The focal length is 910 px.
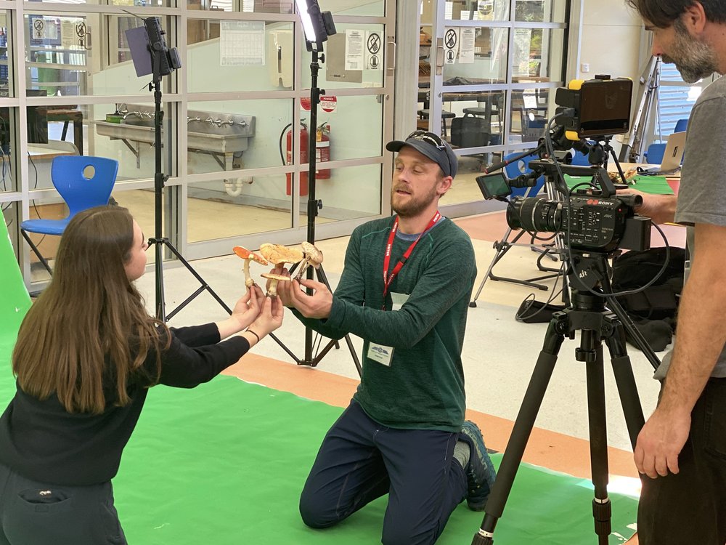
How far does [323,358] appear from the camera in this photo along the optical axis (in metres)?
4.69

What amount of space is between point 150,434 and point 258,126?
3859 millimetres

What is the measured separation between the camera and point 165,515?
2.95 m

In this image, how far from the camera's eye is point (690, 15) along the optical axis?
1.68 metres

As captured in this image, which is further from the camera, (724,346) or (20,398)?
(20,398)

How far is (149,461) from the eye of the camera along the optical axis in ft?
11.0

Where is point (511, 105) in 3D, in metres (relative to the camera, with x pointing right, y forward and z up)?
(1.47, 9.04, 1.65)

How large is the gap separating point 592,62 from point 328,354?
618cm

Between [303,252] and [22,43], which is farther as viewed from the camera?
[22,43]

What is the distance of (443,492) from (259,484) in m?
0.74

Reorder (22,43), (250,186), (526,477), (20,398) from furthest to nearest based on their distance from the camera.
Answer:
(250,186), (22,43), (526,477), (20,398)

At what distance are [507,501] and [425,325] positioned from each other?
80 cm

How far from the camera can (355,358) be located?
421 cm

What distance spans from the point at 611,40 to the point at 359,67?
138 inches

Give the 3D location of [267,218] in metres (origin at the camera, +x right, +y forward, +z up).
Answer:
(-0.76, 7.26, 0.43)

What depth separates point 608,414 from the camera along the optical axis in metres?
3.94

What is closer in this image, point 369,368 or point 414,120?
point 369,368

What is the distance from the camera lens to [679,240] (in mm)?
7203

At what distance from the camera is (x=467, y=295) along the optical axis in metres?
2.87

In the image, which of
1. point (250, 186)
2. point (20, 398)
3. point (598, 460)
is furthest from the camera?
point (250, 186)

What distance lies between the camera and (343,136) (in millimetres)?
7746

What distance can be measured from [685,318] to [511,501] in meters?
1.55

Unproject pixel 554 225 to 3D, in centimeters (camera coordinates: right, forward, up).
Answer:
(48, 228, 12)
